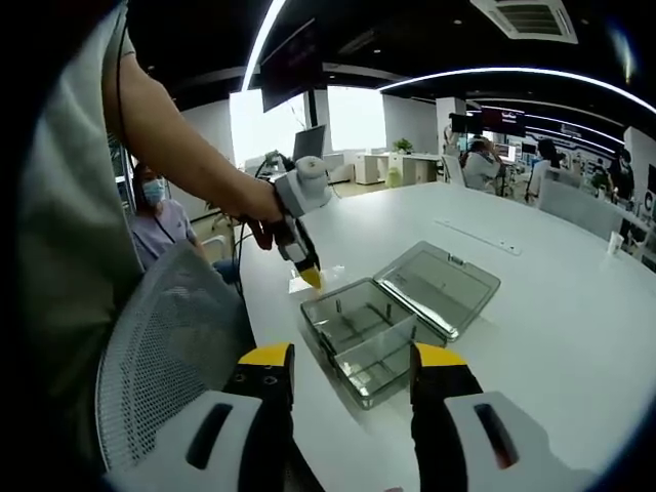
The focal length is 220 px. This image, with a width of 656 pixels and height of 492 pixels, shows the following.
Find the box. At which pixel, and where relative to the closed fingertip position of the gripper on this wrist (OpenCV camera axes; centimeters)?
(359, 333), offset (0.8, 6.2, 16.1)

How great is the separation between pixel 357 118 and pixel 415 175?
2.027 meters

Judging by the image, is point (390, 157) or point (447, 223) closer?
point (447, 223)

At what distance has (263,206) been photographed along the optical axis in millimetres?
272

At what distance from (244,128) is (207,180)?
4.217 metres

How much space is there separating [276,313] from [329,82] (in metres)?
5.077

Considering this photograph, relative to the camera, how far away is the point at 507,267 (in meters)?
0.383

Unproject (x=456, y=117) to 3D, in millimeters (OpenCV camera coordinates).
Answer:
(1907, -2286, 2840)

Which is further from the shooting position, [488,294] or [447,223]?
[447,223]

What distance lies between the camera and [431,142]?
5.313 meters

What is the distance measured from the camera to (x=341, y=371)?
0.199 metres

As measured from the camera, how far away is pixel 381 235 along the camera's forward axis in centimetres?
58.3

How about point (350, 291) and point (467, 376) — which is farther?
point (350, 291)

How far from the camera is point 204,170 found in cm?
20.8

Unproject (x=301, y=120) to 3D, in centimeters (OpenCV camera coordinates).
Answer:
(-83.9, -248.8, 354.5)

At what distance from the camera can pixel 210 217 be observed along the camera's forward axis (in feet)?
12.126

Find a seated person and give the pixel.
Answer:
[154,211]

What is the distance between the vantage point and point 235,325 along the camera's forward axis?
308mm

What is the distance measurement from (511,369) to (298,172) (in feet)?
1.275
